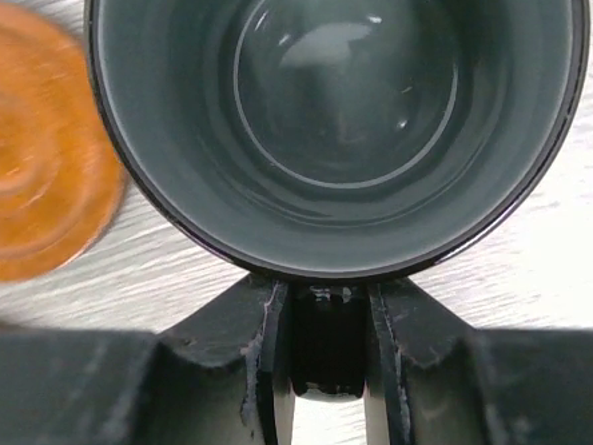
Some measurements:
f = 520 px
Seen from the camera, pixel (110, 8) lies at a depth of 4in.
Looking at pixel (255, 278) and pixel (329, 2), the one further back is pixel (329, 2).
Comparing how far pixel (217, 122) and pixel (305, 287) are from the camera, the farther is pixel (217, 122).
